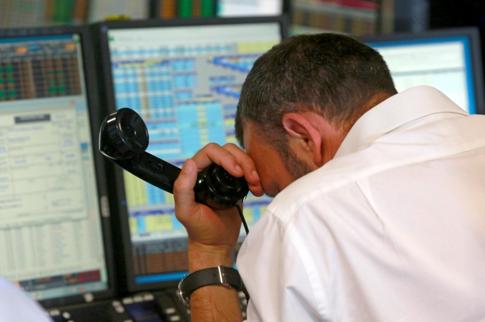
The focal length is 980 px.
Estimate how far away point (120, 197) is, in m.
1.324
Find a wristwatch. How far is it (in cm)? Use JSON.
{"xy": [209, 279], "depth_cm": 115.7}
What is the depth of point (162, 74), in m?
1.357
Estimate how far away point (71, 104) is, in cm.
130.9
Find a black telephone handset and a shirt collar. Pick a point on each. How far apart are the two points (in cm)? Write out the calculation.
Black telephone handset: pixel (160, 171), depth ≈ 117.5 cm
Shirt collar: pixel (396, 115), depth ≈ 101.8 cm
Gap across the image ≈ 26.6 cm
Depth gap = 117.5 − 101.8 = 15.7 cm
Straight-line distance = √(gap across the image² + depth gap²) = √(26.6² + 15.7²) = 30.9 cm
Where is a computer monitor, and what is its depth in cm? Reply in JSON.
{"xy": [175, 120], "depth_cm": 136.0}
